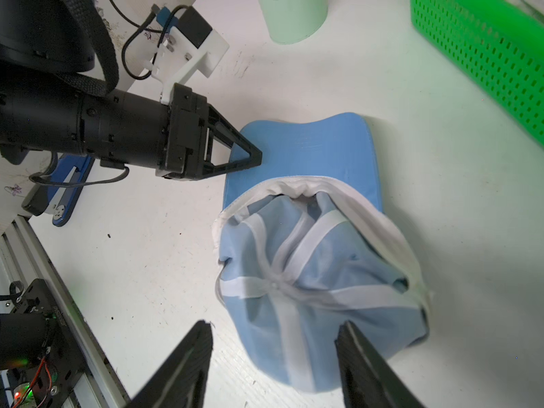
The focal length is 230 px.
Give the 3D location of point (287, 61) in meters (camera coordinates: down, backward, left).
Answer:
(-0.219, -0.376, -0.025)

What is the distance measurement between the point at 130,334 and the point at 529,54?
0.46 metres

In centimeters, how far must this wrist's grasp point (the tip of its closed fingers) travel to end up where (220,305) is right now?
19.0

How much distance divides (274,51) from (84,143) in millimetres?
335

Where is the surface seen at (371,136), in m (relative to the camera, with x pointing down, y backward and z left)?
(-0.071, -0.257, -0.111)

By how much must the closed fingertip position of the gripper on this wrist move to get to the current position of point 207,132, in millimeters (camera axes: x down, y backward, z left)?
(-113, -119, 60)

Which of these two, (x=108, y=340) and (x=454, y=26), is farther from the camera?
(x=108, y=340)

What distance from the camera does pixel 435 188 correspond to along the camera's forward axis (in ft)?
0.76

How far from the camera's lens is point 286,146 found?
0.983 ft

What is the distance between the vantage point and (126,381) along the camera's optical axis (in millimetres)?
272

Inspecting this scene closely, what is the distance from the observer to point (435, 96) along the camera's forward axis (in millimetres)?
266

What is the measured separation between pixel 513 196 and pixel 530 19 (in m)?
0.13

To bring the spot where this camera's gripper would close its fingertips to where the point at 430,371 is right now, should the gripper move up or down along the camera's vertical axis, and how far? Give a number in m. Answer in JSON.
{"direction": "down", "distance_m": 0.075}

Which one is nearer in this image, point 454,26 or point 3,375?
point 454,26

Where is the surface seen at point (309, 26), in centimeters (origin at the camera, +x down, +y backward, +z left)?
(-26.8, -36.8, -6.1)

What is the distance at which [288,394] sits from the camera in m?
0.21

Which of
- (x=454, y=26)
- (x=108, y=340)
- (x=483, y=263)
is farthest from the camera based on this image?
(x=108, y=340)

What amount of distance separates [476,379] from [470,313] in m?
0.04

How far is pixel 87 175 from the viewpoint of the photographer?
457mm

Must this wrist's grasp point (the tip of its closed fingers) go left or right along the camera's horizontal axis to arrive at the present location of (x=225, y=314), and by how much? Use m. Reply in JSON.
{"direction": "left", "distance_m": 0.052}

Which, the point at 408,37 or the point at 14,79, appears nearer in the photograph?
the point at 14,79

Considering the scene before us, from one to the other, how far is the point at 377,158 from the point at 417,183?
48 millimetres

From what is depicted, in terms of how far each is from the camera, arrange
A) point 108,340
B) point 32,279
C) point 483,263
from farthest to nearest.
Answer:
point 32,279
point 108,340
point 483,263

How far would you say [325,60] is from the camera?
34.6cm

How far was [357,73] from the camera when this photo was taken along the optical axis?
0.32 meters

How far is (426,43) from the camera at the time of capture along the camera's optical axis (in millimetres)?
296

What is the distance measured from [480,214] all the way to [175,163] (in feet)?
0.90
